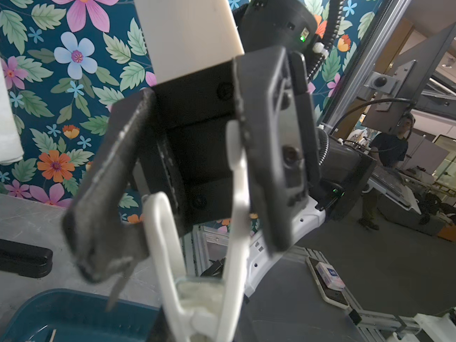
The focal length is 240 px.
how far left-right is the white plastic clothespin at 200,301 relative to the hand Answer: 2 millimetres left.
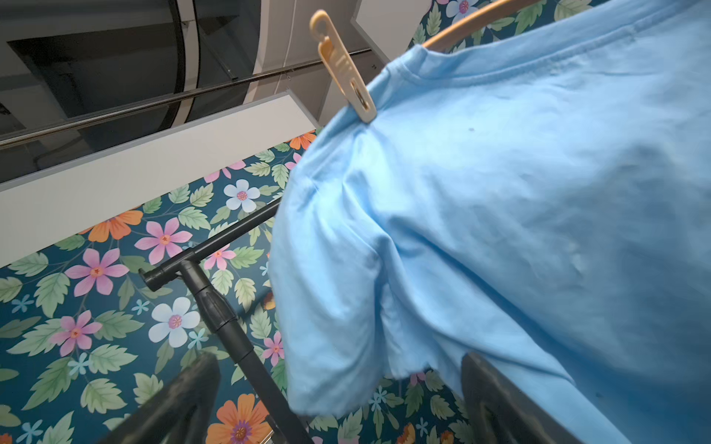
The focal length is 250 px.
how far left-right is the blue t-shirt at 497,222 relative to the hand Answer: 94 millimetres right.
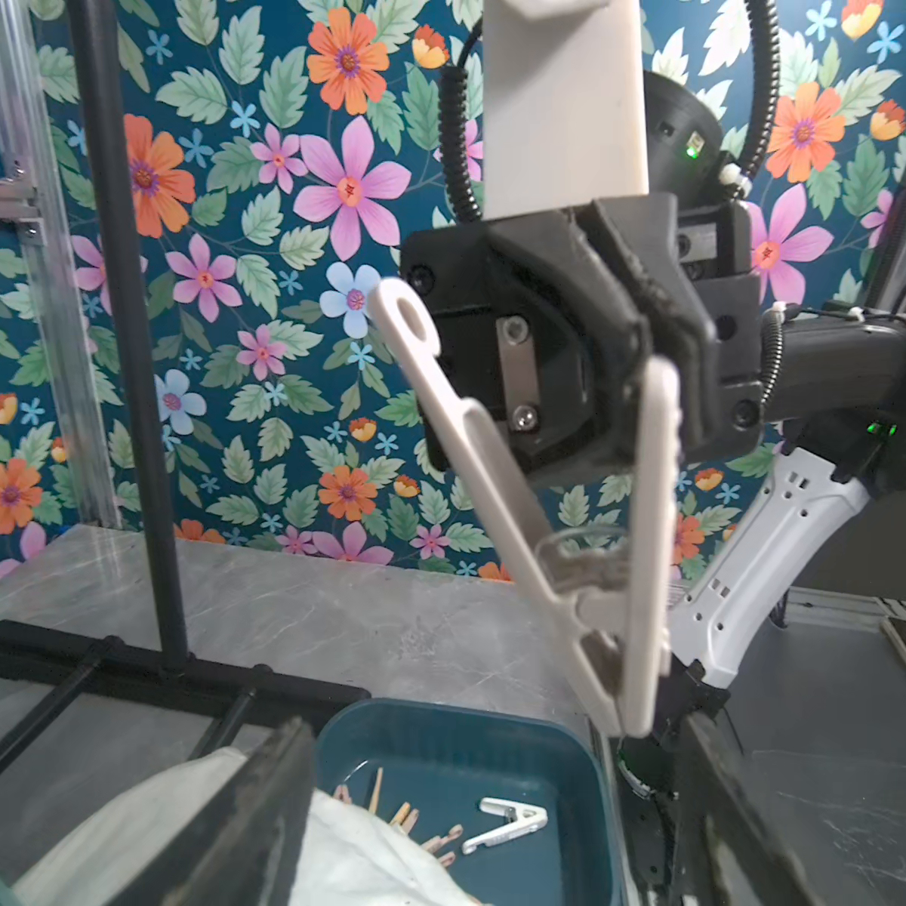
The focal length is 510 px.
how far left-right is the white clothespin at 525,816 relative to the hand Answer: 21 millimetres right.
